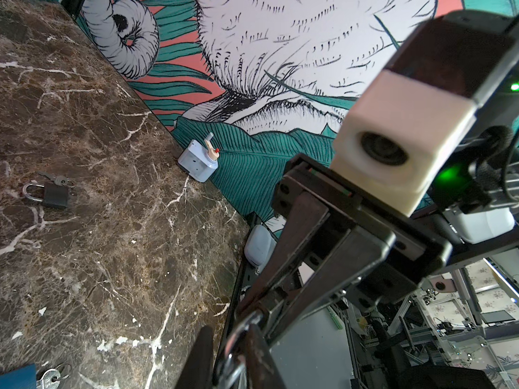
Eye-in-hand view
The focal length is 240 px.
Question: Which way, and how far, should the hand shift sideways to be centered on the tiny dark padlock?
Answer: It's 23.3 cm to the left.

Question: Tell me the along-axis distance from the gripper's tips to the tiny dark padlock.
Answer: 24.2 cm more.

